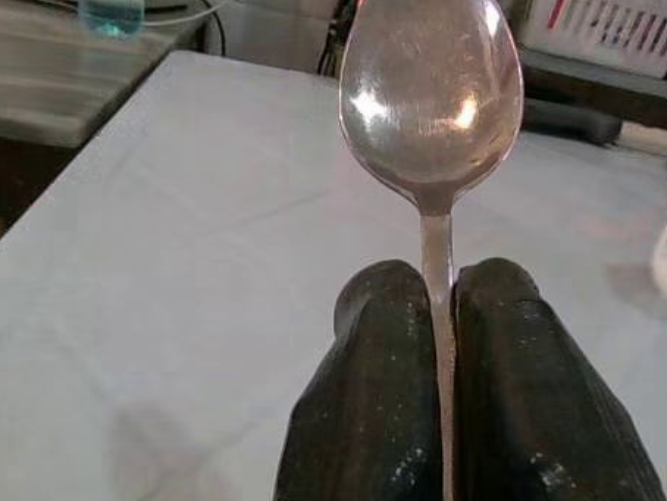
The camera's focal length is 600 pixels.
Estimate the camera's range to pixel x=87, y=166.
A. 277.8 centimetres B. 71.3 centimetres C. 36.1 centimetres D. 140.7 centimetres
C
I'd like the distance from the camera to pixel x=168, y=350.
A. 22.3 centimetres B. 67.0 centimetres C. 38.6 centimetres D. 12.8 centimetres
A
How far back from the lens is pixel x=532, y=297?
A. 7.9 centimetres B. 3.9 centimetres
A
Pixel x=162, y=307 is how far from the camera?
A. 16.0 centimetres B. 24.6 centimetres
B
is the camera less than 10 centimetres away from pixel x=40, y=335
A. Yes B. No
B
